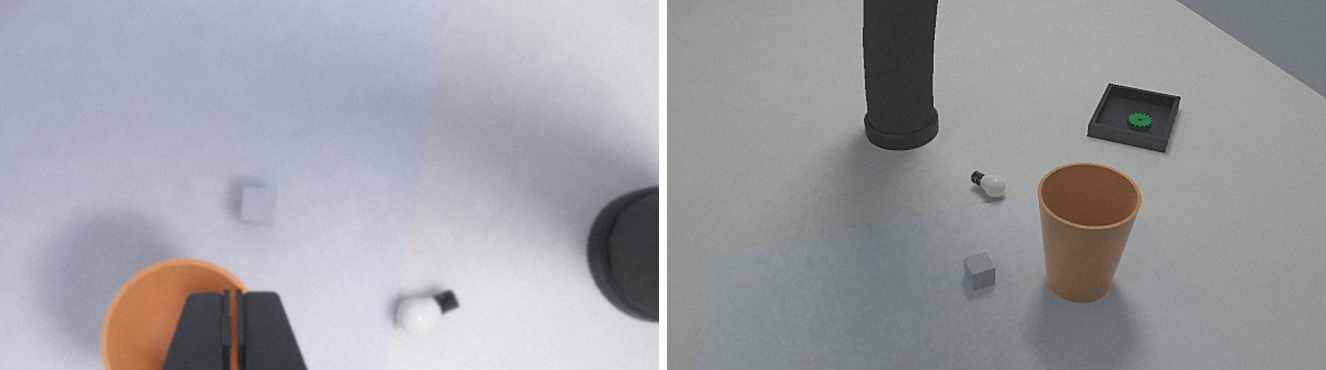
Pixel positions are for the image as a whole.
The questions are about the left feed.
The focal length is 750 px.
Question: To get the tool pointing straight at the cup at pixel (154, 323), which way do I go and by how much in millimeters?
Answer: 50 millimeters left and 177 millimeters down.

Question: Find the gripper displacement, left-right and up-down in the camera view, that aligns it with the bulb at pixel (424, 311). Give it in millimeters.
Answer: 123 millimeters right and 164 millimeters down.

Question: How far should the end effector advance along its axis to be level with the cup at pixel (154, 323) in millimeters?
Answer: The cup at pixel (154, 323): 320 millimeters.

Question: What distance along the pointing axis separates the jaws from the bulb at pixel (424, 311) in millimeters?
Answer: About 307 millimeters.

